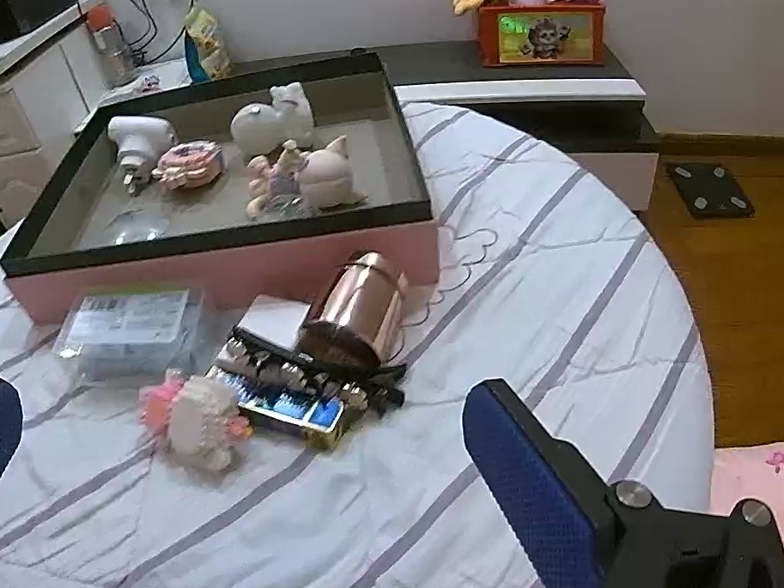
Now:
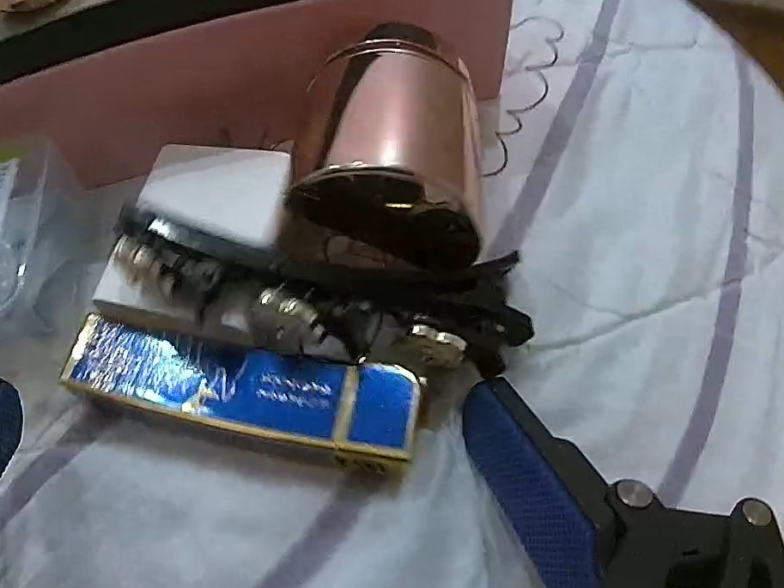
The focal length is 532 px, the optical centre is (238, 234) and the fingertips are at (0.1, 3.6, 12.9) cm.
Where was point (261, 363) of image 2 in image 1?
[280, 393]
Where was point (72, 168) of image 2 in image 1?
[211, 298]
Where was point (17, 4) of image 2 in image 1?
[180, 186]
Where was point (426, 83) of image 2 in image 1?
[373, 288]
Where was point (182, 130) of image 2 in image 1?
[268, 287]
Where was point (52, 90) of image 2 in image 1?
[205, 262]
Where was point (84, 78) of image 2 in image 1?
[222, 259]
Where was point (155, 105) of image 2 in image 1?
[257, 275]
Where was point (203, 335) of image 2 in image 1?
[258, 379]
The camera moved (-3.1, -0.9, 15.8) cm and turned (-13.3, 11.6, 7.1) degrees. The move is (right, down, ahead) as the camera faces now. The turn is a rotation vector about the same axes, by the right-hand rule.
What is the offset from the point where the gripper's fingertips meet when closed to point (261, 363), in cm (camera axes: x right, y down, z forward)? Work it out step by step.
Same point in image 1: (280, 393)
Lens distortion: too large to triangulate
Depth ≈ 10.8 cm
Right of the camera = (x - centre x) · depth / focal length = (261 - 238) · 10.8 / 532 = 0.5 cm
Down from the camera = (y - centre y) · depth / focal length = (363 - 234) · 10.8 / 532 = 2.6 cm
From the fingertips = (right, down, depth) - fingertips = (0.5, 2.6, 10.8) - (0.1, 3.6, 12.9) = (0.4, -1.0, -2.1) cm
Would closing now pinch that exact spot? maybe
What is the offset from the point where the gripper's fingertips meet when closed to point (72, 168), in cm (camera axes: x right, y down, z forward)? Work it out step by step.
Same point in image 1: (211, 298)
Lens distortion: too large to triangulate
Depth ≈ 15.7 cm
Right of the camera ≈ -5.1 cm
Down from the camera ≈ -2.0 cm
From the fingertips = (right, down, depth) - fingertips = (-5.1, -2.0, 15.7) - (0.1, 3.6, 12.9) = (-5.2, -5.6, 2.8) cm
Would closing now pinch that exact spot? no
